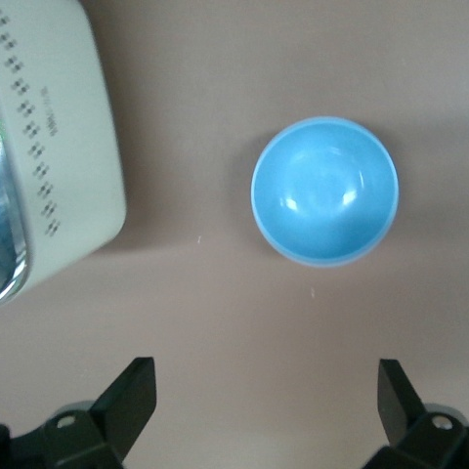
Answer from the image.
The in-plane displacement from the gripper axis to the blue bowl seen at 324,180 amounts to 44 mm to the right and 101 mm up.
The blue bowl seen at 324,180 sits 247 mm from the gripper's fingertips.
